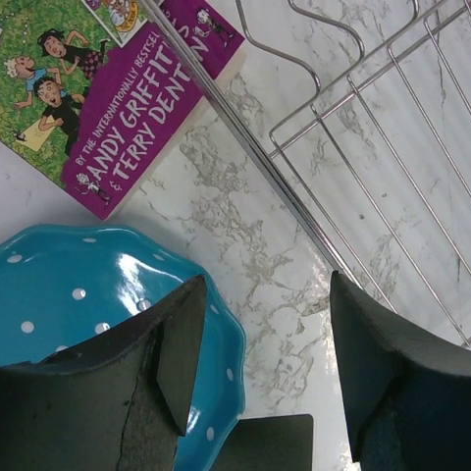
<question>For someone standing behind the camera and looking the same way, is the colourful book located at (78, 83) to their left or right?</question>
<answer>Left</answer>
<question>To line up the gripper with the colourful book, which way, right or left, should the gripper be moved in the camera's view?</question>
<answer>Left</answer>
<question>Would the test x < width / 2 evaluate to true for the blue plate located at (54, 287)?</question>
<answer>Yes</answer>
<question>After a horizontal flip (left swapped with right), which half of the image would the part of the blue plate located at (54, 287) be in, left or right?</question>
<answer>Right</answer>
